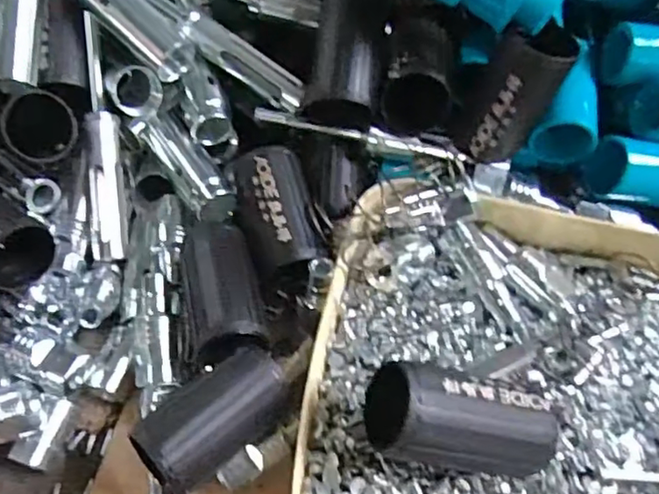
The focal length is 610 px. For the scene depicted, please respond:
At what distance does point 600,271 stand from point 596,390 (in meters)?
0.063

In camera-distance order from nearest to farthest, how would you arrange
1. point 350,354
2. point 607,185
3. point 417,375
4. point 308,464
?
point 417,375
point 308,464
point 350,354
point 607,185

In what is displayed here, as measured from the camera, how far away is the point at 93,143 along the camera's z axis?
1.004ft

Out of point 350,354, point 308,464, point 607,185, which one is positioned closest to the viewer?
point 308,464

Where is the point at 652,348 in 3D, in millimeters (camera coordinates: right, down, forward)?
(154, 49, 306)

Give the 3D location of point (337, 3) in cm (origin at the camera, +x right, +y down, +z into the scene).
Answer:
(0.3, -11.7, 29.8)

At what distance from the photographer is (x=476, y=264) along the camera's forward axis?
11.79 inches

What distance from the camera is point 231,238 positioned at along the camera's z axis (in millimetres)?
282

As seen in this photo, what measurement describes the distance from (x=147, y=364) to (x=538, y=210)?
200mm

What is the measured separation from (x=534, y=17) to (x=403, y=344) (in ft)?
0.496

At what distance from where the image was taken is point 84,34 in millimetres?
314

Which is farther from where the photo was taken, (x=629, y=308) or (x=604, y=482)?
(x=629, y=308)

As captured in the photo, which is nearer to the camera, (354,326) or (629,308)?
(354,326)

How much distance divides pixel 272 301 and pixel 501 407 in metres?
0.130

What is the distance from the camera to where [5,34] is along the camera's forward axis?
0.289m

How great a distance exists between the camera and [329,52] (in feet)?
0.952

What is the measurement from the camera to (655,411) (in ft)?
0.923

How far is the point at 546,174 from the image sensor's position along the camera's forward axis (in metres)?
0.344

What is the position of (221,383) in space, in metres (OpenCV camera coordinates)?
(-0.043, 0.055, 0.240)

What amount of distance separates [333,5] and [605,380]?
21.7 cm

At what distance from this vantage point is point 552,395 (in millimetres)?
277

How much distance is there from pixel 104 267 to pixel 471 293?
0.610ft

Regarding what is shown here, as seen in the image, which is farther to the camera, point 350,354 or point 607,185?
point 607,185
